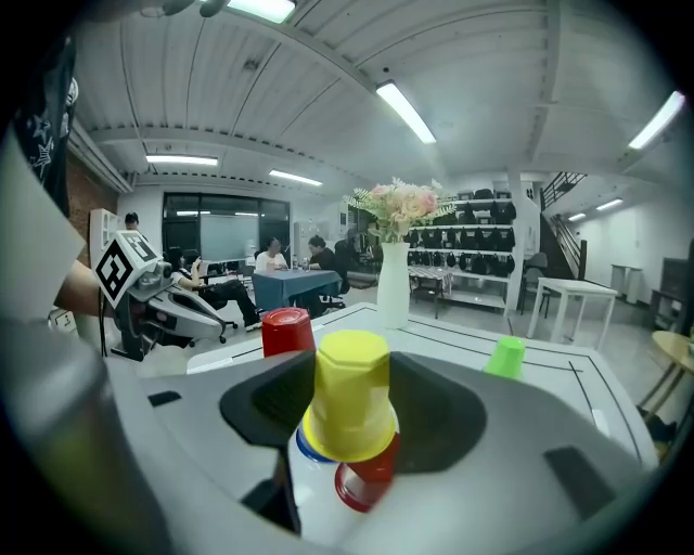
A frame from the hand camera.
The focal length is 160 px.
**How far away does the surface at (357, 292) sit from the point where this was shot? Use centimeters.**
378.1 centimeters

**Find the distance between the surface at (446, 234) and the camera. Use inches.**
104.9 inches

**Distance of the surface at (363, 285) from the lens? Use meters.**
4.276 meters

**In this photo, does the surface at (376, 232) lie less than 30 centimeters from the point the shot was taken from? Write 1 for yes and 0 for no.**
0

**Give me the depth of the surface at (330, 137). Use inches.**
89.5 inches

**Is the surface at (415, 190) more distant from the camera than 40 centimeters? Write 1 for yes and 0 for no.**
0

